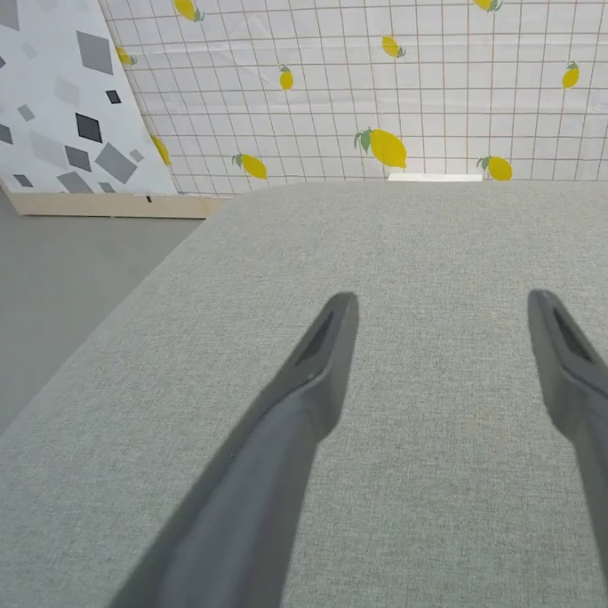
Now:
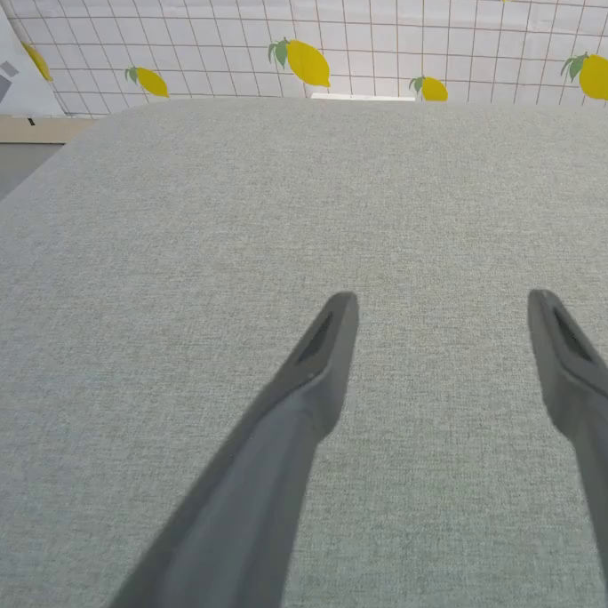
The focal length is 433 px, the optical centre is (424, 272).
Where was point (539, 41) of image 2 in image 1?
[598, 121]
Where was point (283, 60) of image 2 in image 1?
[366, 146]
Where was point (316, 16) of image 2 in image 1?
[396, 109]
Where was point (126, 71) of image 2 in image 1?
[233, 157]
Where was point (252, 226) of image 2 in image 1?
[374, 287]
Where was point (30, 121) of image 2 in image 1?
[148, 198]
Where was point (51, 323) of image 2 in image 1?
[219, 362]
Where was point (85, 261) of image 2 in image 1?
[242, 314]
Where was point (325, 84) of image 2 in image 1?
[402, 165]
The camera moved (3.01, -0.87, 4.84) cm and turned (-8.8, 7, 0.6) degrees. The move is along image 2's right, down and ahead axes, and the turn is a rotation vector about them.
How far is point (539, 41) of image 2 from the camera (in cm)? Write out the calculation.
In image 1: (598, 121)
Lens distortion: small
Without the rotation = (598, 121) rotated by (8.8, -7, -0.6) degrees = (547, 48)
Disparity in x = 547 - 539 = 8 px, too small to triangulate
Depth by eye ~ 83.1 cm
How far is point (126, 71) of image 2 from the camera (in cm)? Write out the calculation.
In image 1: (233, 157)
Lens distortion: too large to triangulate
Depth by eye ~ 87.5 cm
